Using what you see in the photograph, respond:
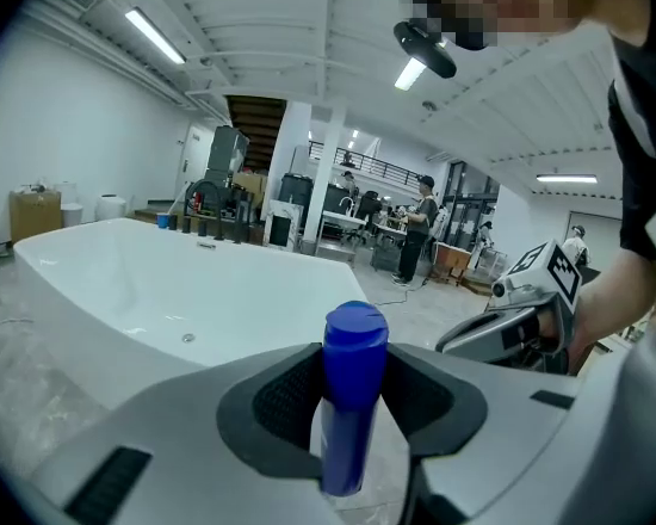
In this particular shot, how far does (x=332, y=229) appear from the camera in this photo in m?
3.417

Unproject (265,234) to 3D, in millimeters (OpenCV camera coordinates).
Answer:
(-937, -411, 2623)

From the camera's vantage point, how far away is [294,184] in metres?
3.071

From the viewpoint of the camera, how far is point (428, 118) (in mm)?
2285

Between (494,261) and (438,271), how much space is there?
7.684 feet

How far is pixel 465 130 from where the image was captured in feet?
7.068

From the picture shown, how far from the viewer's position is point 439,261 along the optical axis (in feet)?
10.352

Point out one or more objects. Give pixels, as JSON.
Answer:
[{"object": "bottle", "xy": [356, 340]}, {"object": "tub", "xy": [143, 292]}]

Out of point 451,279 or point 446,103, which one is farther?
point 451,279

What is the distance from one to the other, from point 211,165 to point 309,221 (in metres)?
2.170

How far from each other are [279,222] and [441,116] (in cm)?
317.1

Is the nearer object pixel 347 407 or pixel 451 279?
pixel 347 407

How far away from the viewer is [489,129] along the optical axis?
70.79 inches

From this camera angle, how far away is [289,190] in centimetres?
310.4

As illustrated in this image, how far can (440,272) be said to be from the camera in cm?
320.0

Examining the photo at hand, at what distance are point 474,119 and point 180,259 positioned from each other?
3867mm

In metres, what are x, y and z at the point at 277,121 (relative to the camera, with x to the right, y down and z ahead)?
(-1.146, -2.978, 3.183)

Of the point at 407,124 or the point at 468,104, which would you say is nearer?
the point at 468,104
